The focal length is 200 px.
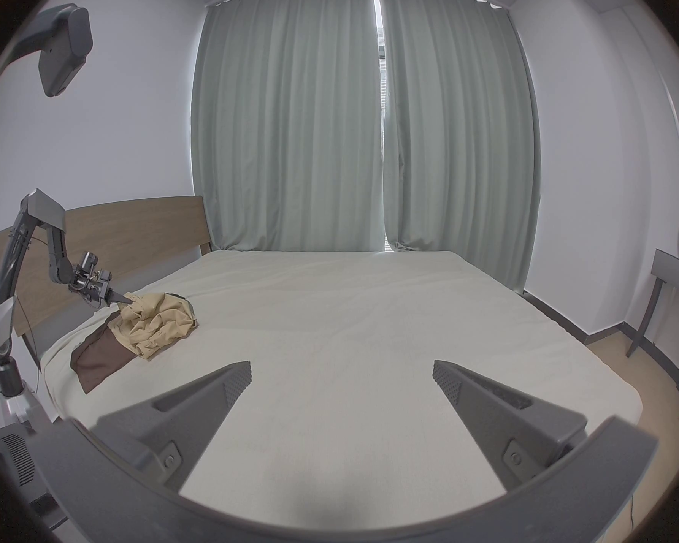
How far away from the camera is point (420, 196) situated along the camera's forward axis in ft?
4.162

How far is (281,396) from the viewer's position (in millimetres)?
362

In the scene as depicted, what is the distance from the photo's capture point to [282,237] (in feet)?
4.821

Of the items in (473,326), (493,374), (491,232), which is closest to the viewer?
(493,374)

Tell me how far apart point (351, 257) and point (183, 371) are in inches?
42.64

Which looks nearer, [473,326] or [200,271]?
[473,326]

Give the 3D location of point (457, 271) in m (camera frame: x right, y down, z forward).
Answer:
(0.665, 0.005, 1.013)

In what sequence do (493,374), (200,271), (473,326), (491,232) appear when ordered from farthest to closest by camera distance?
(491,232), (200,271), (473,326), (493,374)

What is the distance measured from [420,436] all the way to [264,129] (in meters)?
1.713

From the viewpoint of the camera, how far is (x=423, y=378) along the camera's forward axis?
0.387m

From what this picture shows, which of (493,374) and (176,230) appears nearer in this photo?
(493,374)

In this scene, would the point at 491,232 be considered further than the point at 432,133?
Yes

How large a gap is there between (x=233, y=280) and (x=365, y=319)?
2.284 feet

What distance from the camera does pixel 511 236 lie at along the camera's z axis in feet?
4.135

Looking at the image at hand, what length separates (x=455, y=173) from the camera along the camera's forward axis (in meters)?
1.209

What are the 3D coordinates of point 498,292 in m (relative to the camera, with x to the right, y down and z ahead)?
(0.725, 0.102, 0.748)

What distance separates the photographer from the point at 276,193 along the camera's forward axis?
1.391 metres

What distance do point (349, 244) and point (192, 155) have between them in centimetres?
147.7

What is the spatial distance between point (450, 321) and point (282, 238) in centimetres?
126.6

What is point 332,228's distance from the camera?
4.728ft

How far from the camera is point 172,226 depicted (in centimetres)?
107.9

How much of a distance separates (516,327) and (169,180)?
6.858ft

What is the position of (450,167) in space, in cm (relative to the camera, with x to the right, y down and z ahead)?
(80.8, -75.7, 120.8)
